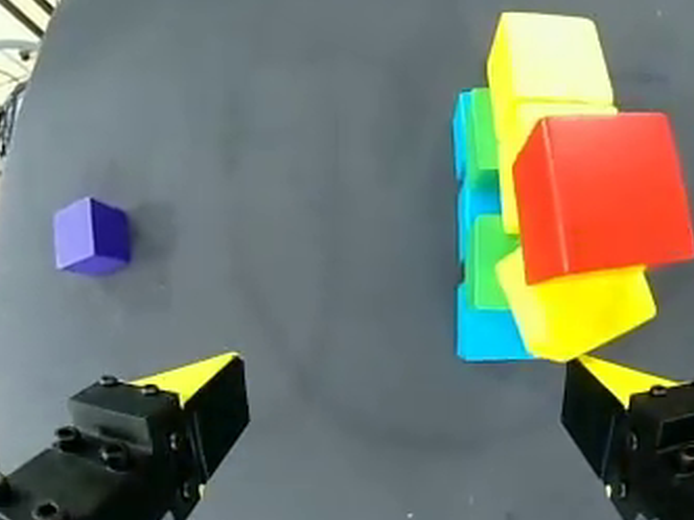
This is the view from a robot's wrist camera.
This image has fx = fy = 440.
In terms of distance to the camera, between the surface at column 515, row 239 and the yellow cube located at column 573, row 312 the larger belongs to the surface at column 515, row 239.
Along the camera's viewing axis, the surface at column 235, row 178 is 8.3 inches out.
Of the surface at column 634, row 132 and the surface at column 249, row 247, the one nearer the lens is the surface at column 634, row 132.
